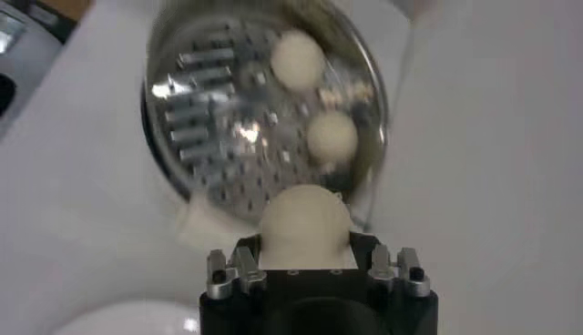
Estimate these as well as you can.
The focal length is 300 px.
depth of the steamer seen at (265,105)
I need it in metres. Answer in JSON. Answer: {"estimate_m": 0.399}
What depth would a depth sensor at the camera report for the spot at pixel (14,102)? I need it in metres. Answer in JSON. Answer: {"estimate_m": 0.794}
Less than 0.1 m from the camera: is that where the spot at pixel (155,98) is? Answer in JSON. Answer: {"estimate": false}
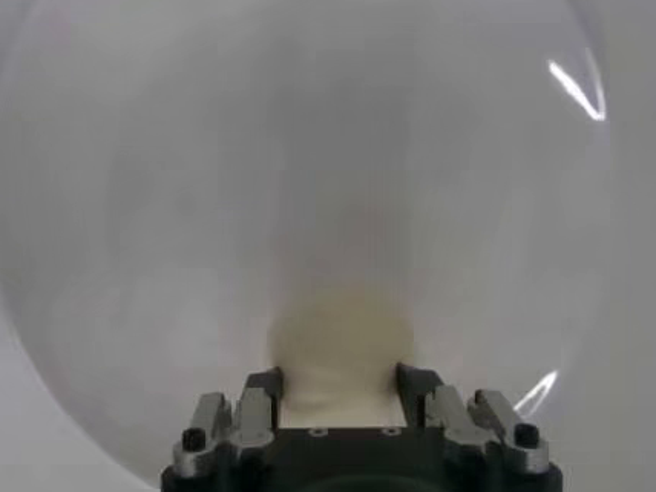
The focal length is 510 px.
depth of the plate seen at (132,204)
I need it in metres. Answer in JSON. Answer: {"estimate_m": 0.234}
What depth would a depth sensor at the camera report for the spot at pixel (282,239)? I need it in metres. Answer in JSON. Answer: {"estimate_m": 0.257}
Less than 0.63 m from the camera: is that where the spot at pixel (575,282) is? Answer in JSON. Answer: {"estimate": true}
